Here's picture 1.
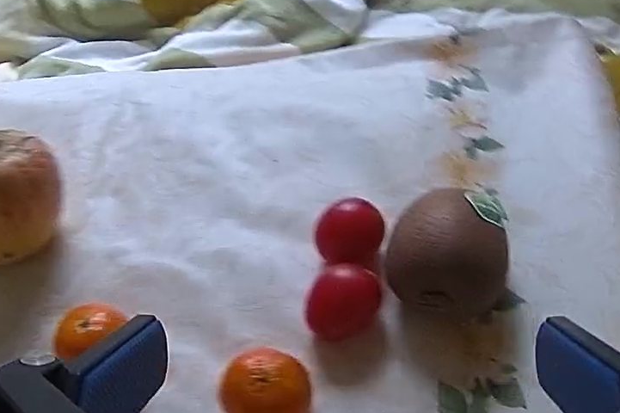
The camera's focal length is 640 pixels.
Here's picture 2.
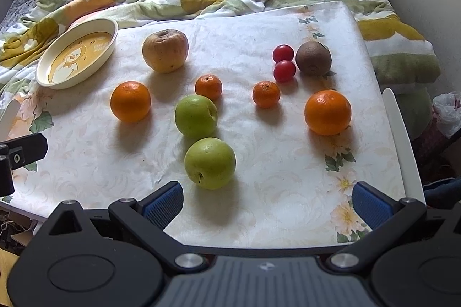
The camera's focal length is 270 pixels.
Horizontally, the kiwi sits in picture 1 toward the right.
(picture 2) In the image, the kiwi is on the right.
